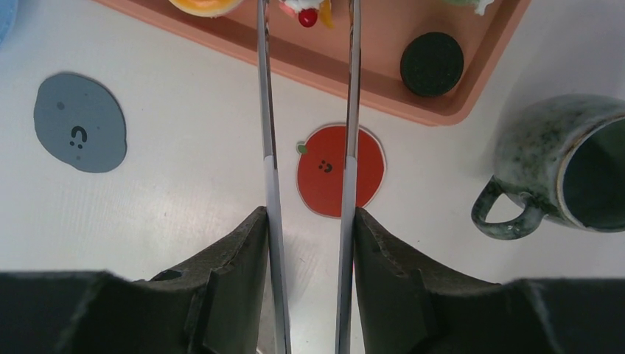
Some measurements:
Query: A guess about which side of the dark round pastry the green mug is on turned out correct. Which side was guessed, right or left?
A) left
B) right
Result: B)
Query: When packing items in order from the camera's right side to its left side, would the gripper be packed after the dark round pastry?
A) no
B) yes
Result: B)
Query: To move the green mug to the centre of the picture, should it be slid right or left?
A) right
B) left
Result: B)
